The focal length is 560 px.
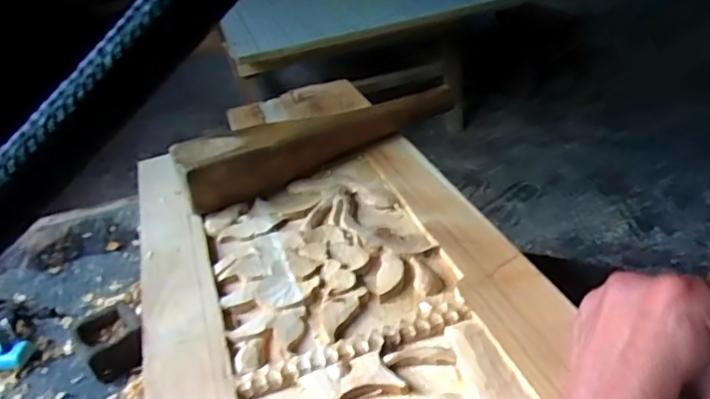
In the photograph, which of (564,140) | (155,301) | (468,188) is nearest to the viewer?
(155,301)

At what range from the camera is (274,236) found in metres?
0.443

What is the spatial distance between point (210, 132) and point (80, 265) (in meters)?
1.426

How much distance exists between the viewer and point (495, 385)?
11.91 inches

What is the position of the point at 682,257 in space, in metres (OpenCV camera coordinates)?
(0.665, 0.117, 1.141)

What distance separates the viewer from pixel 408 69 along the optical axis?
1.563 metres

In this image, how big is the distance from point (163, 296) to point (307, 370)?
130mm

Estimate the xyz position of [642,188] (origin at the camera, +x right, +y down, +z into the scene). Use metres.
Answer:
(0.700, -0.026, 1.371)

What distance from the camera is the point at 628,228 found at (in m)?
1.246

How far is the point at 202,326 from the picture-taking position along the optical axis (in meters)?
0.366

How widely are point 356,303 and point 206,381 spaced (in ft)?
0.342

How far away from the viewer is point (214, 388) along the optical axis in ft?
1.058

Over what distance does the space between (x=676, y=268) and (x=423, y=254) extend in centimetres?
94.3

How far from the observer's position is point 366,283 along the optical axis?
15.50 inches

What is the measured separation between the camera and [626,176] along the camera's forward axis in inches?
56.60

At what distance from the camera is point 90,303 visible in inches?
18.93

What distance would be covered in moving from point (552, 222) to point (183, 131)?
1.197m

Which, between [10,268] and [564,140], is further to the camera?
[564,140]

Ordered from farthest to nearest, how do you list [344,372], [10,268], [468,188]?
[468,188] > [10,268] > [344,372]

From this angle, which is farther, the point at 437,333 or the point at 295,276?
the point at 295,276

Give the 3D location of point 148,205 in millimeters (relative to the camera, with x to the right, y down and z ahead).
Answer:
(-180, 5, 492)

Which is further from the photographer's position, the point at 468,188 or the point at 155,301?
the point at 468,188

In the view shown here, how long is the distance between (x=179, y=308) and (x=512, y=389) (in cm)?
22.3
